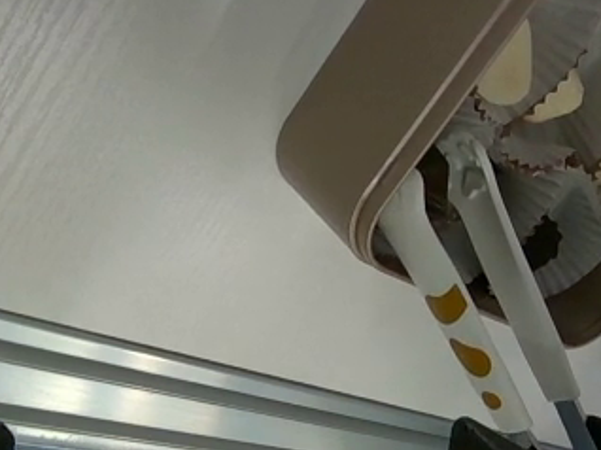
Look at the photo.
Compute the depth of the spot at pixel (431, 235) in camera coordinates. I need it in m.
0.247 meters
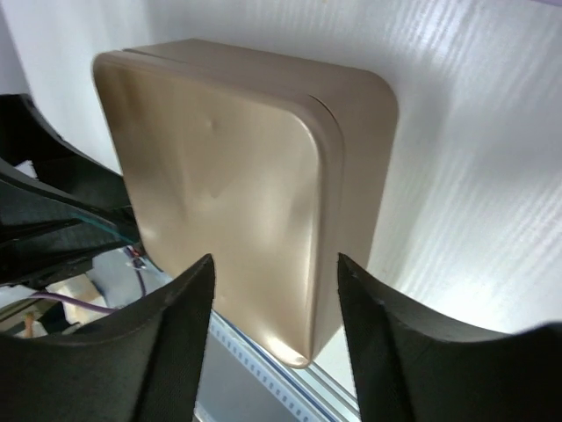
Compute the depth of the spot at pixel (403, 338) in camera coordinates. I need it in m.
0.071 meters
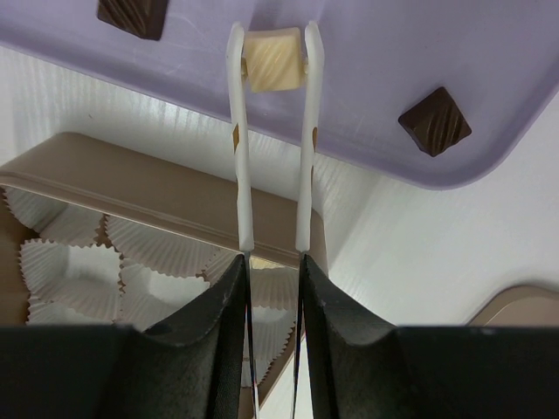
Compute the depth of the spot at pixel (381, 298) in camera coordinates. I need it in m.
0.264 meters
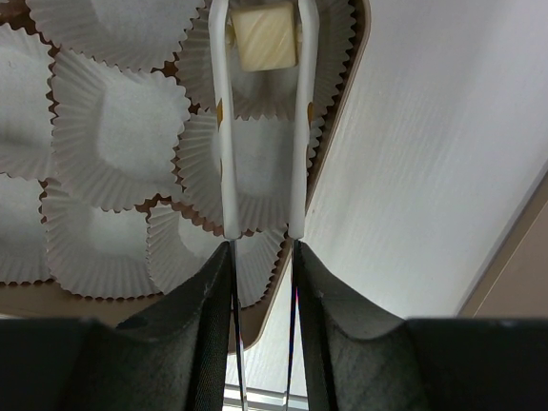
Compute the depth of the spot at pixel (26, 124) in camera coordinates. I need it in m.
0.191 meters
